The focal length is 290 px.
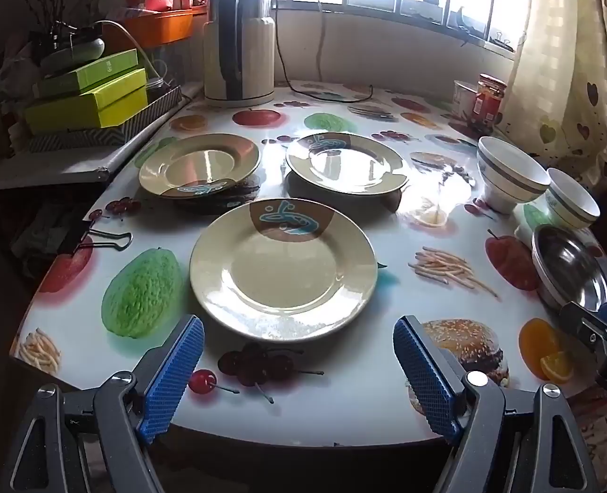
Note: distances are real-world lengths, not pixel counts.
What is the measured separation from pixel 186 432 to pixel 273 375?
0.230 ft

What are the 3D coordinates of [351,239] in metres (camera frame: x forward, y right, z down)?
(0.250, 0.042, -0.006)

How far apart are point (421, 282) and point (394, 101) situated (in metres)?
0.55

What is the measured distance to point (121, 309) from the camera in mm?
196

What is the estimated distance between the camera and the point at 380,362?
7.22 inches

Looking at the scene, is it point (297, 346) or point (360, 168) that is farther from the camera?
point (360, 168)

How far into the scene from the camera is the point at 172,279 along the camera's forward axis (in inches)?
8.72

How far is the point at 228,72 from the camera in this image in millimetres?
405

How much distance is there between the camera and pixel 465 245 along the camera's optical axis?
0.27 meters

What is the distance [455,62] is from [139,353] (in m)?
0.92

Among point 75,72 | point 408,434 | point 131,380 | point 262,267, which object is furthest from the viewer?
point 75,72

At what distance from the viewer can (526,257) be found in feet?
0.86

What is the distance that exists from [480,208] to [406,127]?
237 millimetres

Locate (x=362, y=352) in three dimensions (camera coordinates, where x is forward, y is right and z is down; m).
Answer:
(0.188, 0.041, 0.074)

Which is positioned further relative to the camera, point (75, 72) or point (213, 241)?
point (75, 72)

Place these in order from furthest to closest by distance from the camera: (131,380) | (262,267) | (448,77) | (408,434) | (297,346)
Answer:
(448,77)
(262,267)
(297,346)
(408,434)
(131,380)

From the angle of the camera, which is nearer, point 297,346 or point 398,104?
point 297,346

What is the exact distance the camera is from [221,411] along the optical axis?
154 millimetres

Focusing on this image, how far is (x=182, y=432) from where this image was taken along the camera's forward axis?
5.64 inches

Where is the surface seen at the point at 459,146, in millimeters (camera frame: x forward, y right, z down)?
(453, 288, -181)

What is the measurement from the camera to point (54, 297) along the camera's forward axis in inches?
7.52

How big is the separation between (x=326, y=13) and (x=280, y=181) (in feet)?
1.89

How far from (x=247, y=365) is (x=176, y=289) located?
3.44 inches
